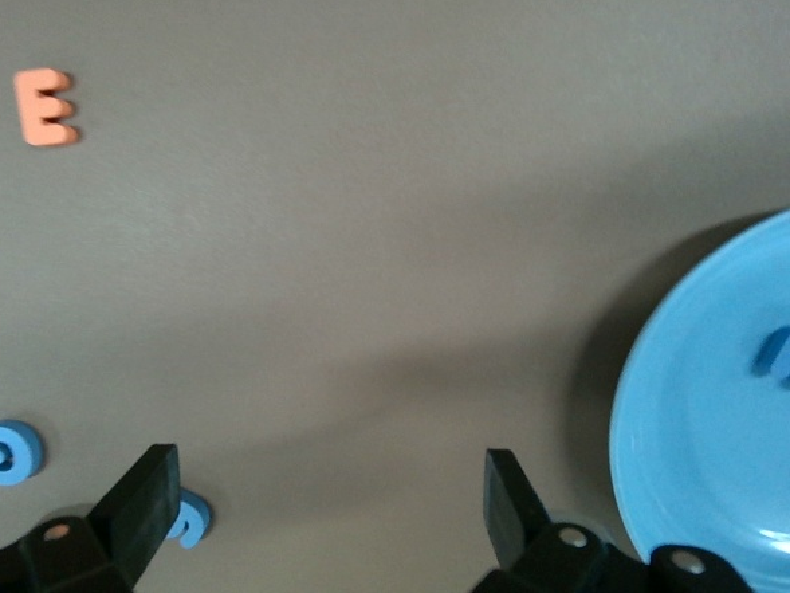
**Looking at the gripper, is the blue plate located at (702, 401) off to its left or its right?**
right

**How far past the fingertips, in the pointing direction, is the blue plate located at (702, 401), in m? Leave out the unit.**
0.060

